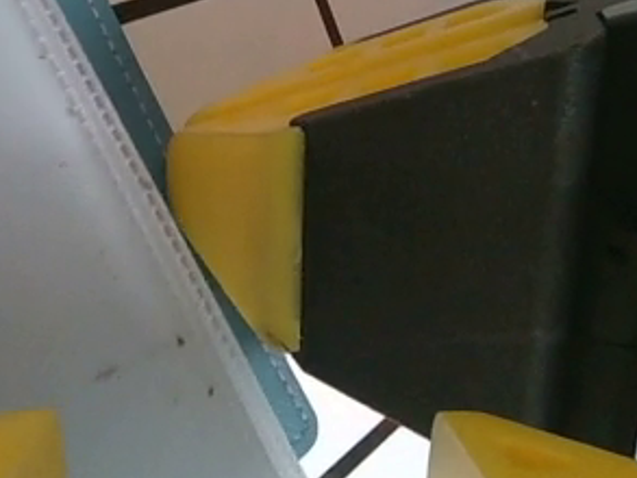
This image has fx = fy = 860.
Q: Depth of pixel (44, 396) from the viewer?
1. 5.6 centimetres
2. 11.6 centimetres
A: 2. 11.6 centimetres
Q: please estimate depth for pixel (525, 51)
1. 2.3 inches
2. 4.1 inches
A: 2. 4.1 inches
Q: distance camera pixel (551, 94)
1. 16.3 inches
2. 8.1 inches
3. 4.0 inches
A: 3. 4.0 inches
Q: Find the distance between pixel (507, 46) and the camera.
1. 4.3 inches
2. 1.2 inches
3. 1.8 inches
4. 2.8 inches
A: 1. 4.3 inches
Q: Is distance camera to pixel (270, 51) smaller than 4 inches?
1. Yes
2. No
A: 2. No
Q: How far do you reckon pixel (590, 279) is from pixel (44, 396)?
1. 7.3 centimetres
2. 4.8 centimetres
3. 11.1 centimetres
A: 1. 7.3 centimetres
